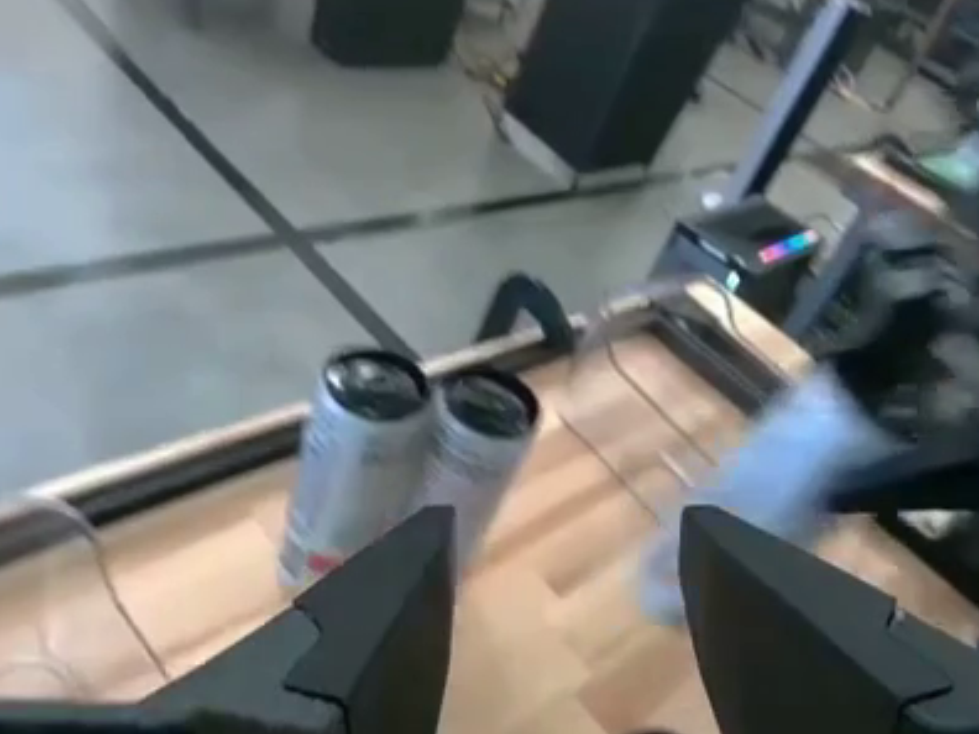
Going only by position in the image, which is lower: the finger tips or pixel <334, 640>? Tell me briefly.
In the image, pixel <334, 640> appears lower than the finger tips.
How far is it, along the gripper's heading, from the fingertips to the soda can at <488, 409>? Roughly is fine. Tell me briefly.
About 29 centimeters along the axis.
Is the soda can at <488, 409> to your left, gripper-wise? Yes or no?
yes
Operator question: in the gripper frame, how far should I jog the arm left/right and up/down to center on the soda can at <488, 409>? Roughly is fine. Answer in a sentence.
It's 2 centimeters left and 9 centimeters down in the gripper's frame.
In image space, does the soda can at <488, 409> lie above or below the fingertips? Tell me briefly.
In the image, the soda can at <488, 409> is above the fingertips.
